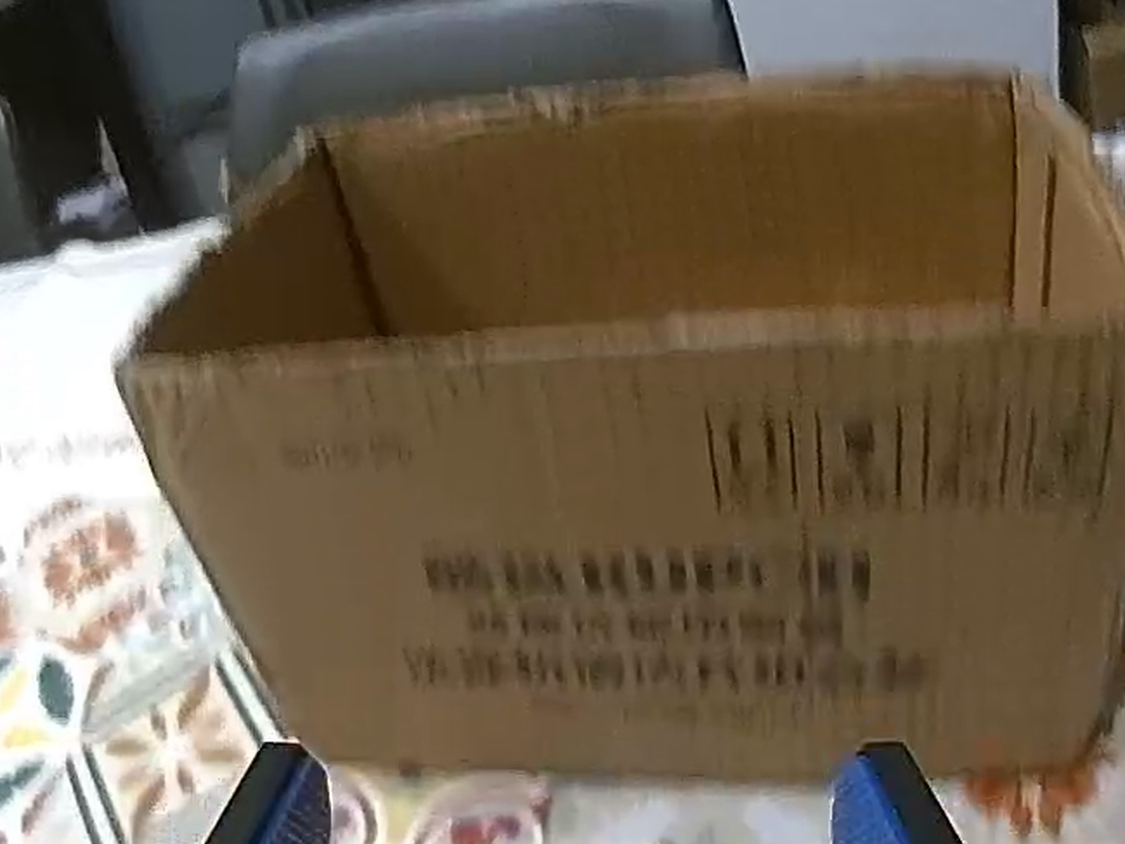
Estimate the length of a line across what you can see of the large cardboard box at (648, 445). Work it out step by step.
Physical size ≈ 20.3 cm
Endpoints: (640, 88), (656, 773)
Size in pixels = √((656 - 640)² + (773 - 88)²) = 685 px
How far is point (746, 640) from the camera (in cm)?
24.6
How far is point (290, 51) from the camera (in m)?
0.701
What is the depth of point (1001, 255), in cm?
32.2
